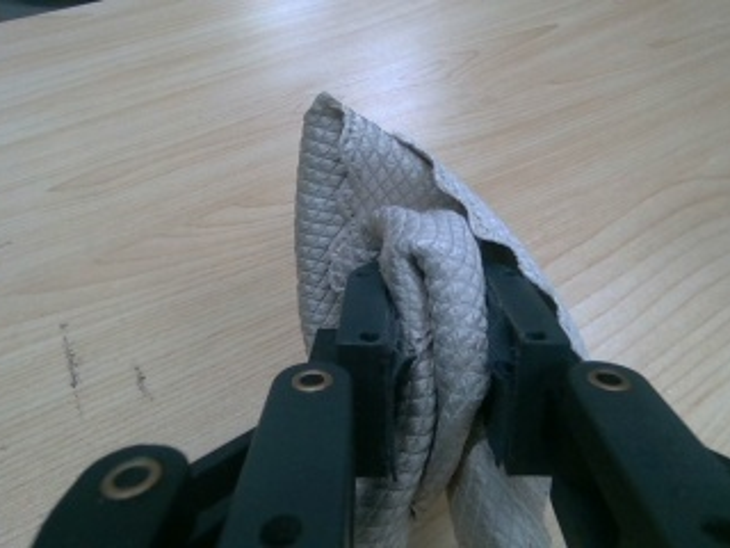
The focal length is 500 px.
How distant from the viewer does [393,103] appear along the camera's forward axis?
0.281 metres

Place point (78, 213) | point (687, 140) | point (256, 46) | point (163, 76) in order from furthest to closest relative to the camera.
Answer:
point (256, 46), point (163, 76), point (687, 140), point (78, 213)

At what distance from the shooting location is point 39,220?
22.6 cm

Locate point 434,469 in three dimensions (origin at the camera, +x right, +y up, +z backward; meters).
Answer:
(0.013, -0.035, -0.089)

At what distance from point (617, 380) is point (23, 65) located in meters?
0.361

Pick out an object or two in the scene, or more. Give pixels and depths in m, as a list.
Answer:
- bunched grey quilted cloth [400, 263]: 0.089 m

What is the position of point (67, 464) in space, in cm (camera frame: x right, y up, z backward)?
(-9.6, -6.1, -16.1)

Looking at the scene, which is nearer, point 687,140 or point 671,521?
point 671,521

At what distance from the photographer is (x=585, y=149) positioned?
258 mm

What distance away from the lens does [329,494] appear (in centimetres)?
5.1

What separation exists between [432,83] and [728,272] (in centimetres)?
18.4

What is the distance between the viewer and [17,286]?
20.3 cm

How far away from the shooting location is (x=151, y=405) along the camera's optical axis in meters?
0.174

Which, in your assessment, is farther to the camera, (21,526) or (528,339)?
(21,526)

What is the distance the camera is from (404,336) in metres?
0.086

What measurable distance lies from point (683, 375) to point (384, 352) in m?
0.160

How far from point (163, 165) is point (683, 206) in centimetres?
25.5

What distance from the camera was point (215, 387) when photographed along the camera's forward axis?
17.8 cm
